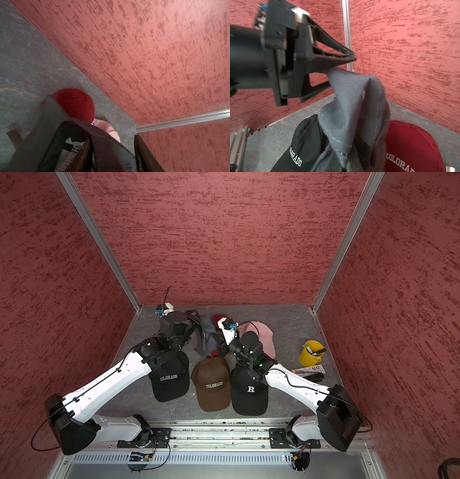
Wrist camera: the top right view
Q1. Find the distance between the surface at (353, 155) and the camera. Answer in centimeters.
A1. 7.1

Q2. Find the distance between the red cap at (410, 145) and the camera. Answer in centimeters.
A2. 26.8

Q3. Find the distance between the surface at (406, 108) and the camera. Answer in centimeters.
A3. 52.6

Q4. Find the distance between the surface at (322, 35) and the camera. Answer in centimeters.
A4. 12.4

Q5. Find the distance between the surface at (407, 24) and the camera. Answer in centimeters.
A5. 40.5

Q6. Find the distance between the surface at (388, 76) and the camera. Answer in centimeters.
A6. 56.9

